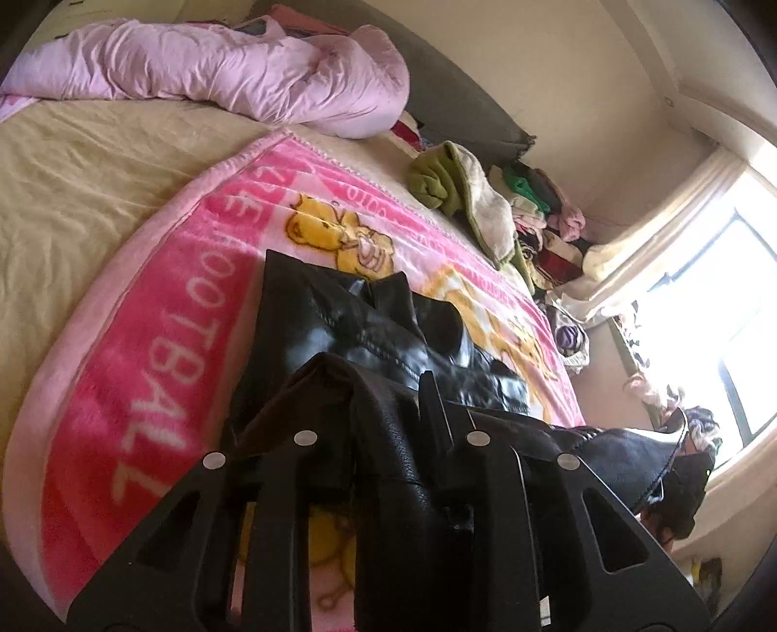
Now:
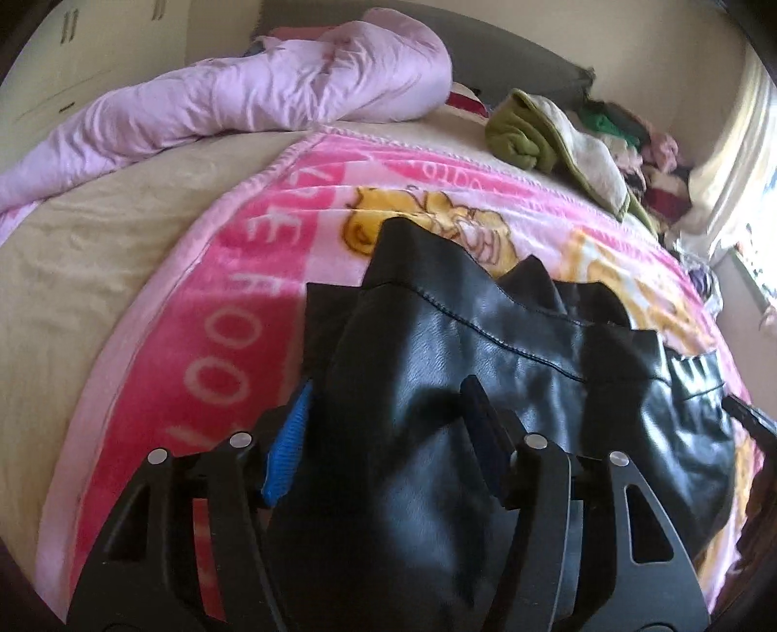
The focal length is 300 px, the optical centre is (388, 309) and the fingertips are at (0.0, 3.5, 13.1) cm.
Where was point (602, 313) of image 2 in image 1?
[444, 322]
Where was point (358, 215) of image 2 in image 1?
[298, 216]
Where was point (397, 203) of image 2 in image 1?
[323, 213]
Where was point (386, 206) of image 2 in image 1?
[316, 214]
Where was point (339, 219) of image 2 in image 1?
[286, 215]
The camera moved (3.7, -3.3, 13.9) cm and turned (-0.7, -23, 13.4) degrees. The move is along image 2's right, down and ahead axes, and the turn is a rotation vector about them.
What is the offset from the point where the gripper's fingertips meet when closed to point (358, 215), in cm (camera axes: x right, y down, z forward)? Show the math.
Match in image 1: (298, 216)
Lens distortion: too large to triangulate
Depth by eye ~ 27.8 cm
Right of the camera ~ -2.8 cm
Down from the camera ~ -9.0 cm
From the fingertips = (right, down, depth) - fingertips = (-2.8, -9.0, 27.8) - (0.0, 3.5, 13.1) = (-2.8, -12.5, 14.7) cm
Would the fingertips close on that exact spot? no
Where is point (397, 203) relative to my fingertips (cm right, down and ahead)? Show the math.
Match in image 1: (323, 213)
Lens distortion: too large to triangulate
Depth by eye ~ 32.8 cm
Right of the camera ~ 1.1 cm
Down from the camera ~ -12.1 cm
From the fingertips = (right, down, depth) - fingertips = (1.1, -12.1, 32.8) - (0.0, 3.5, 13.1) = (1.1, -15.6, 19.7) cm
Would the fingertips close on that exact spot? no
